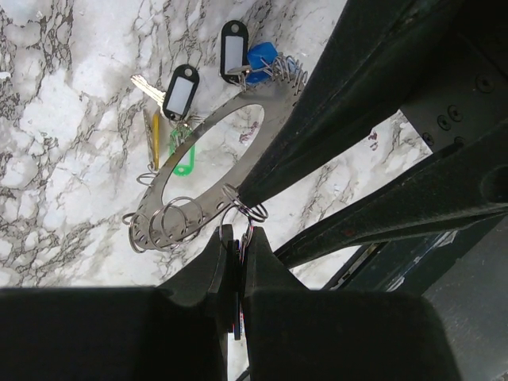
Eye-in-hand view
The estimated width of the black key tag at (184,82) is 0.022 m.
